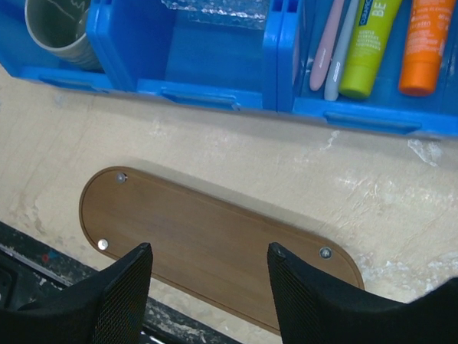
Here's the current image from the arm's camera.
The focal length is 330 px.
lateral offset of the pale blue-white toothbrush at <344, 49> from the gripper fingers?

The off-center distance of the pale blue-white toothbrush at <344, 49> from the gripper centerline is 5.0 inches right.

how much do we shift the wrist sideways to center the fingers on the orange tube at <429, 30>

The left/right gap between the gripper fingers and the orange tube at <429, 30> measures 7.3 inches right.

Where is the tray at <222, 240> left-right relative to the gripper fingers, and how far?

The TCP must translate sideways to align with the tray at <222, 240>, by 0.4 inches right.

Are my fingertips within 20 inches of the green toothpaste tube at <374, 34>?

Yes

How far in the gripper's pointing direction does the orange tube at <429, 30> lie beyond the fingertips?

Along the tool axis, the orange tube at <429, 30> sits beyond the tool tip by 7.7 inches.

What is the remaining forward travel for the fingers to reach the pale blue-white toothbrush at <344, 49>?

The along-axis distance from the fingertips to the pale blue-white toothbrush at <344, 49> works out to 8.5 inches.

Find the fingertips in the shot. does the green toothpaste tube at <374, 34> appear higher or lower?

In the shot, the green toothpaste tube at <374, 34> appears higher than the fingertips.

